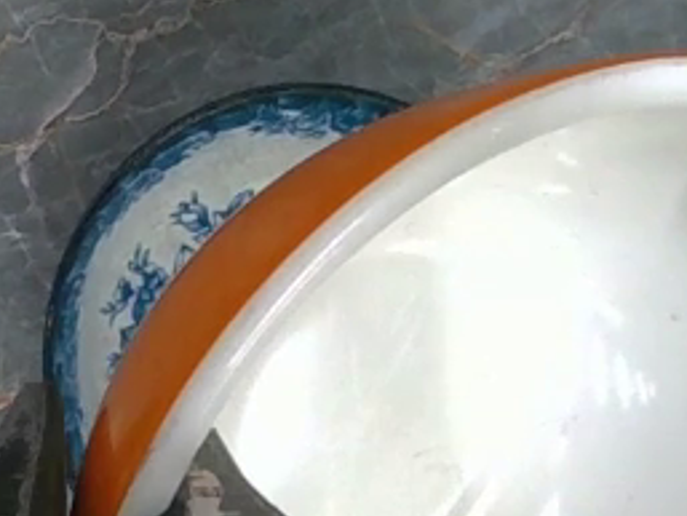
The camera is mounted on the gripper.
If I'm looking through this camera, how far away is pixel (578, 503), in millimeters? around 176 mm
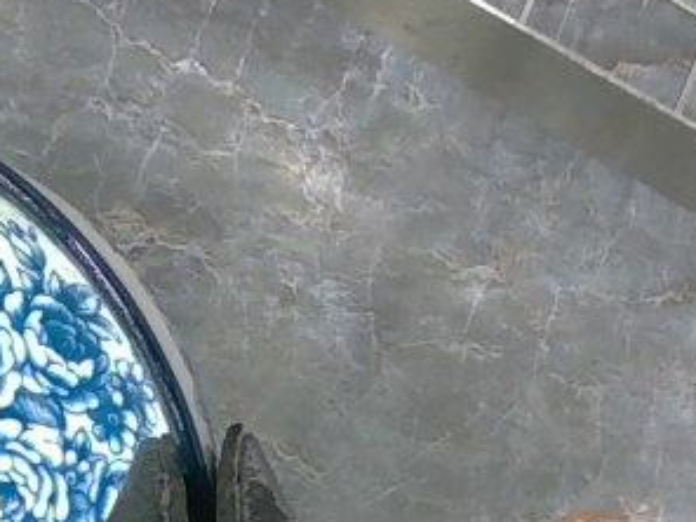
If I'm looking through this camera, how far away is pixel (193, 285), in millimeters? around 233 mm
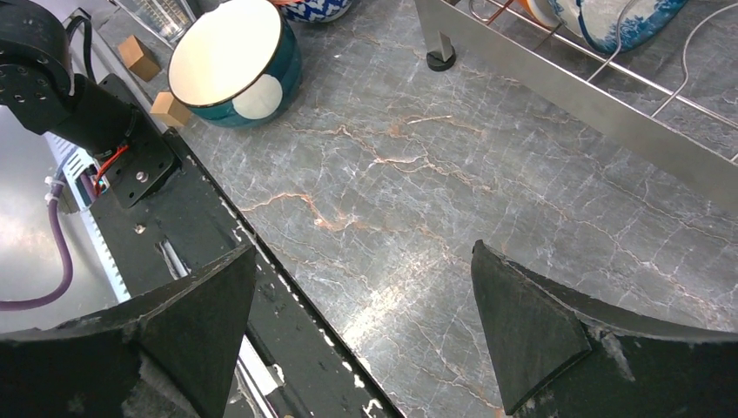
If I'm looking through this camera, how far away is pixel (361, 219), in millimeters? around 280 mm
